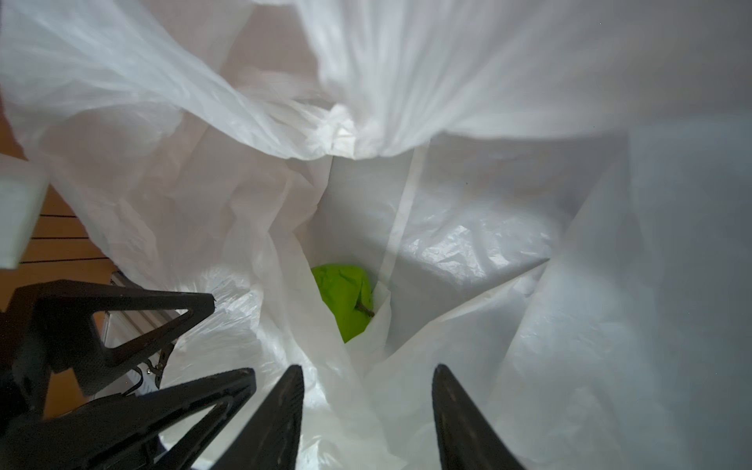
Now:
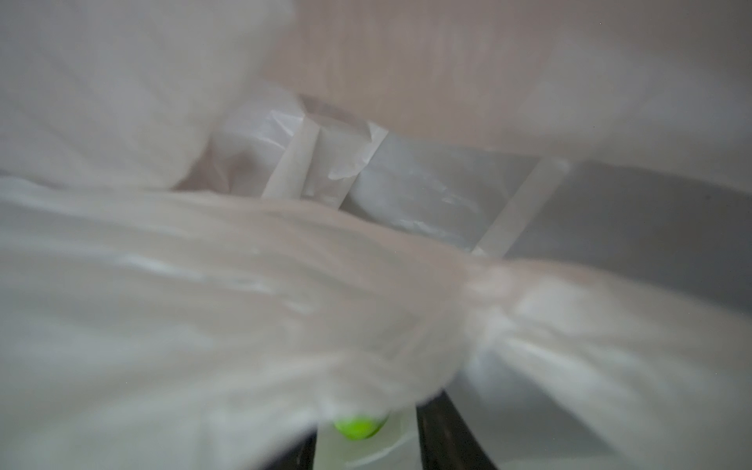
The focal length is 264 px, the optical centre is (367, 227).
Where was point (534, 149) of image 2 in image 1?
[399, 184]
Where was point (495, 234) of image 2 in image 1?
[394, 227]
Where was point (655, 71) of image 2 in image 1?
[429, 144]
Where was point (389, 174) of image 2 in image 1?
[341, 212]
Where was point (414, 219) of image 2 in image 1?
[357, 231]
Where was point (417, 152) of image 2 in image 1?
[352, 199]
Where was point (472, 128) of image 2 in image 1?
[373, 181]
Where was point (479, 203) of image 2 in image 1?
[384, 214]
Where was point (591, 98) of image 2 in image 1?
[412, 158]
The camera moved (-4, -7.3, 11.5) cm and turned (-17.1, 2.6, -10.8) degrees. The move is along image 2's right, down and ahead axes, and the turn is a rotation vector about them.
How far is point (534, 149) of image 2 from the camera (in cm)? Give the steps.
Same point in image 1: (399, 184)
Lens distortion: small
Without the rotation = (399, 184) rotated by (17.1, -2.6, 10.8) degrees = (405, 104)
Shift in x = 405 - 534 = -129 px
Pixels from centre = 405 - 367 = 38 px
Depth = (focal length × move right - pixels from centre × move ahead) / shift = (264 × (-4) - 38 × 11.5) / (-129) = (-1056 - 437) / (-129) = -1493 / (-129) = 11.6 cm
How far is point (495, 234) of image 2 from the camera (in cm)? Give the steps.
Same point in image 1: (394, 227)
Lens distortion: small
Without the rotation = (394, 227) rotated by (17.1, -2.6, 10.8) degrees = (390, 151)
Shift in x = 390 - 495 = -105 px
Pixels from centre = 390 - 367 = 23 px
Depth = (focal length × move right - pixels from centre × move ahead) / shift = (264 × (-4) - 23 × 11.5) / (-105) = (-1056 - 264.5) / (-105) = -1320.5 / (-105) = 12.6 cm
